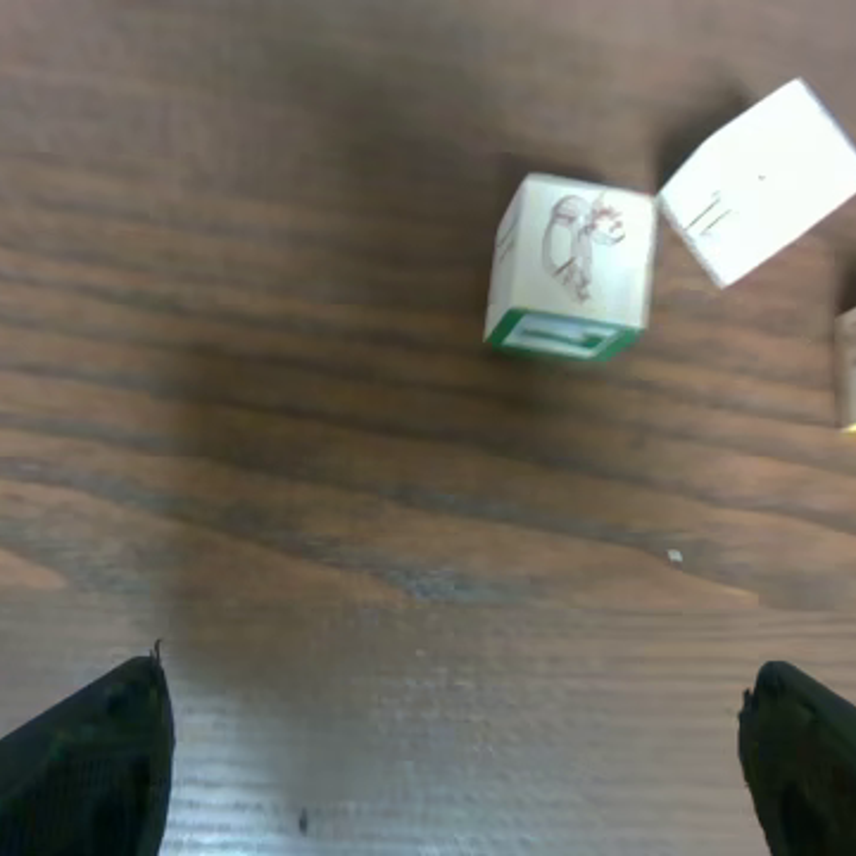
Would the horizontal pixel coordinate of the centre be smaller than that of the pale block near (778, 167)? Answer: yes
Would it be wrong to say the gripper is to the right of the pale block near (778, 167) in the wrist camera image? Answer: yes
